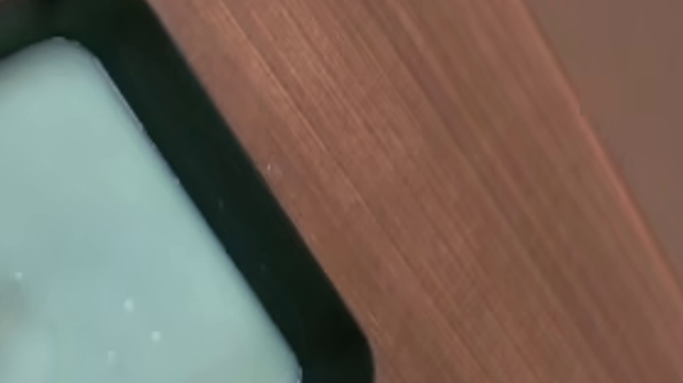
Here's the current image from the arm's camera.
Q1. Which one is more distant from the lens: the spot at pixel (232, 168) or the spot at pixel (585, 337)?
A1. The spot at pixel (585, 337) sits farther back.

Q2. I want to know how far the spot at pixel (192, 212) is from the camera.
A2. That's 31.0cm.

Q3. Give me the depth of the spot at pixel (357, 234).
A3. The camera is 36.4cm from the spot at pixel (357, 234).

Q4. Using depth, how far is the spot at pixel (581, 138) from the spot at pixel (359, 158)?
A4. roughly 16.8cm

